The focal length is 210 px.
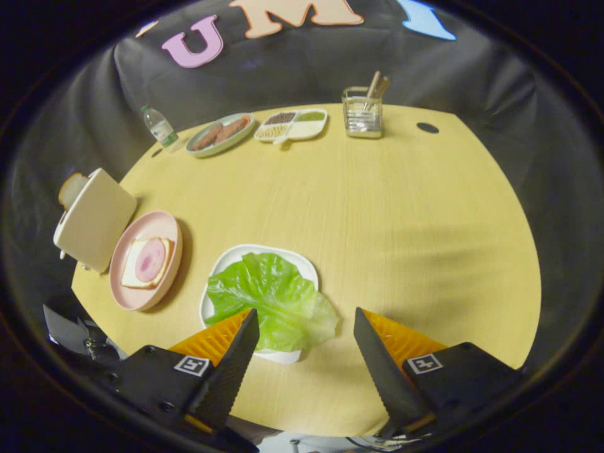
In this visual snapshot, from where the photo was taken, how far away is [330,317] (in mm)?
191

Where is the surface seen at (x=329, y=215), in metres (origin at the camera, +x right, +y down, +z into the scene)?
(0.037, -0.017, 0.273)

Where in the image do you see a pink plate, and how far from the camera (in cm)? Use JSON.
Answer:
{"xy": [156, 223], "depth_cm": 32.7}

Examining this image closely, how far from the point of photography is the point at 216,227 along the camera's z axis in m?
0.304

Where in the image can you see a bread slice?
(129, 270)

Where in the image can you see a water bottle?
[160,128]

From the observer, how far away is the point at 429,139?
0.343 m

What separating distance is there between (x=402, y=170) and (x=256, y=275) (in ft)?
0.933

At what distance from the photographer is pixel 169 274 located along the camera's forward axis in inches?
9.47

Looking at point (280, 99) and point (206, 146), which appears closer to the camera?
point (206, 146)

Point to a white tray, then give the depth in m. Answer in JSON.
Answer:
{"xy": [238, 253], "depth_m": 0.265}

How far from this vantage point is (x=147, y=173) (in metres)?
0.519

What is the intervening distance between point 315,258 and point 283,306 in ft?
0.244

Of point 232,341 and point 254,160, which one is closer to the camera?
point 232,341

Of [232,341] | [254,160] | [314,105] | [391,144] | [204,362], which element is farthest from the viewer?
[314,105]

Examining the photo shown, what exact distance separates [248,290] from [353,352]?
142 millimetres

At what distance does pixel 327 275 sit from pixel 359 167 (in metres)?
0.211

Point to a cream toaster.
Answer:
(93, 218)

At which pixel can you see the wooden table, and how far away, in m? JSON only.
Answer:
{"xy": [394, 233], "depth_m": 0.239}

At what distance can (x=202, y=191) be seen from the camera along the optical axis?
367 millimetres

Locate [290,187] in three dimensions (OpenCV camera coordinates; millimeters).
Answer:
(-19, -71, 320)

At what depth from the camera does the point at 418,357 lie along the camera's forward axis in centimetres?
6.1

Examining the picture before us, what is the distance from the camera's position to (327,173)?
32.2 cm
